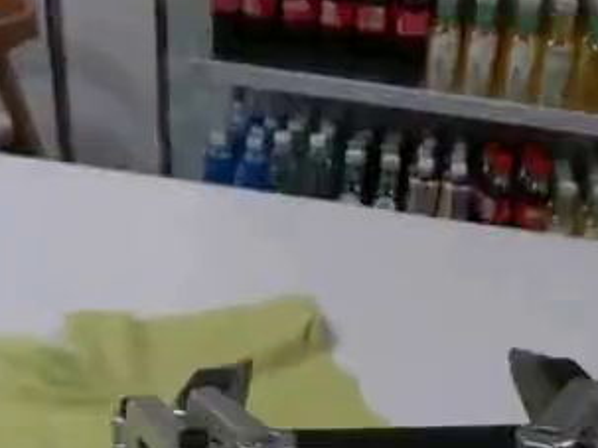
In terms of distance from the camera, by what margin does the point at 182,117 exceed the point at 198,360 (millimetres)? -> 1167 millimetres
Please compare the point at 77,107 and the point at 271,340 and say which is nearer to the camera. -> The point at 271,340
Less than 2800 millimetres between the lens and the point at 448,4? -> Yes
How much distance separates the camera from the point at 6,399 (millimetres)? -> 350 millimetres
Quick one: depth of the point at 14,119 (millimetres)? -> 1624 millimetres
